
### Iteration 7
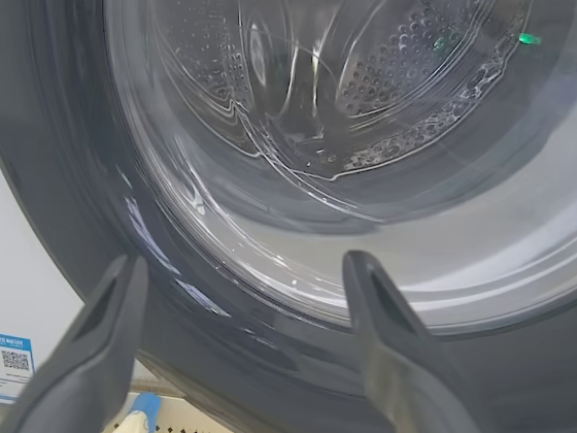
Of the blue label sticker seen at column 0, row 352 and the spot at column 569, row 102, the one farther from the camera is the blue label sticker seen at column 0, row 352.

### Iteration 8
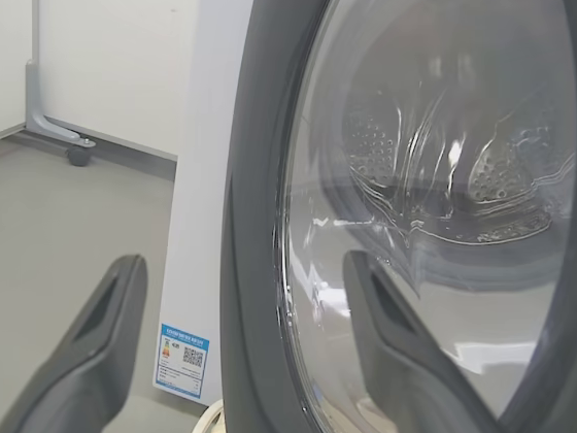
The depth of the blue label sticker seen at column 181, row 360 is 0.62 m.
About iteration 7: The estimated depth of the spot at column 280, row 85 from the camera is 0.39 m.
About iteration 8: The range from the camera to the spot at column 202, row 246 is 0.55 m.

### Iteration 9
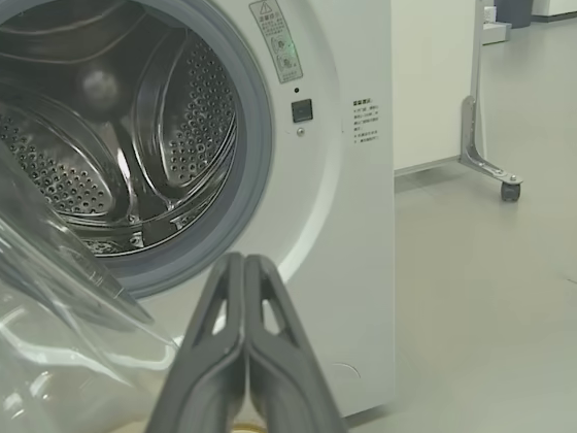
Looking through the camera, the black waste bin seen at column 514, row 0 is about 3.10 m away.
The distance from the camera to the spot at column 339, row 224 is 0.56 m.
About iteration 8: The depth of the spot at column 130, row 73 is 1.17 m.
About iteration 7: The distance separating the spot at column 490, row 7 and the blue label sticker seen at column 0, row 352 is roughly 0.51 m.

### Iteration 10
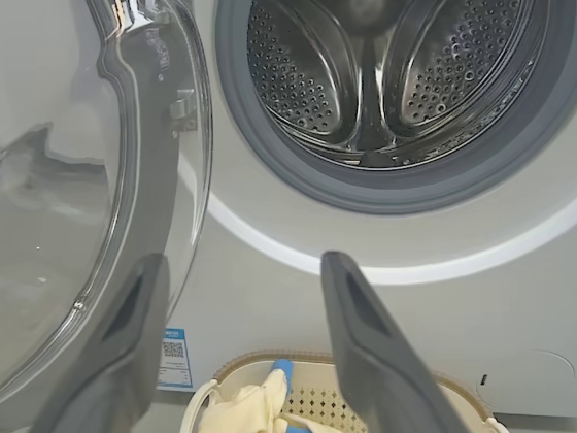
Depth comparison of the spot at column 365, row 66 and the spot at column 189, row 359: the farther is the spot at column 189, row 359.
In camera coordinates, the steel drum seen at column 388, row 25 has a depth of 0.48 m.
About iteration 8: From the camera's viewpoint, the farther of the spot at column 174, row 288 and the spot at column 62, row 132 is the spot at column 62, row 132.

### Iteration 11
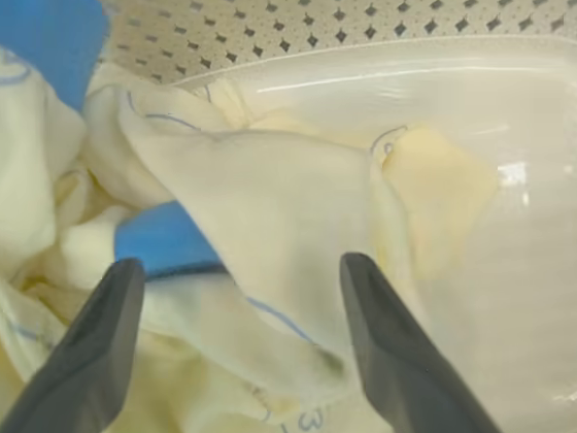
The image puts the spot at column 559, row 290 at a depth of 0.21 m.
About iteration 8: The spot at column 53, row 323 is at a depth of 0.77 m.
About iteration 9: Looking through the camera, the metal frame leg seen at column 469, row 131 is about 1.37 m away.
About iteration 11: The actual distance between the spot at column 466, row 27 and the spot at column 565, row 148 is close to 0.06 m.
